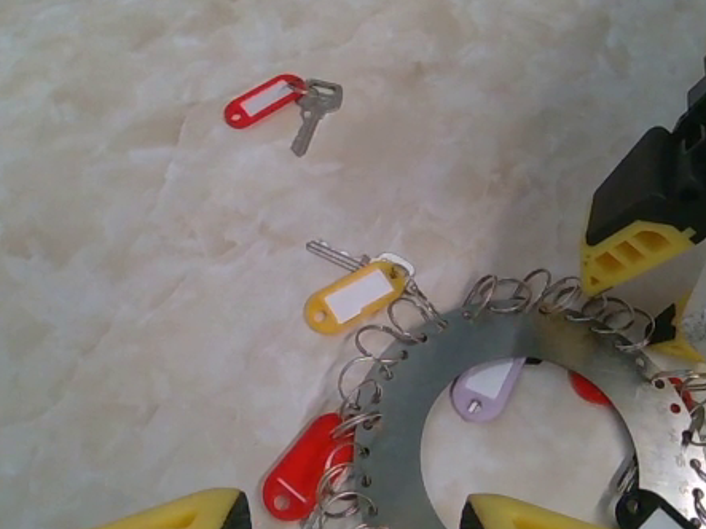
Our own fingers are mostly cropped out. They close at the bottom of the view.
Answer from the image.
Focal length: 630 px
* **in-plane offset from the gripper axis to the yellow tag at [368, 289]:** Right by 0.7 centimeters / down by 5.4 centimeters
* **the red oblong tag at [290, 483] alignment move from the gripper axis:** Left by 2.5 centimeters / down by 10.5 centimeters
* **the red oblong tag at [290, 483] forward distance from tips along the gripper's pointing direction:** 12.1 centimeters
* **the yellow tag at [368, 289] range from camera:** 29.1 centimeters
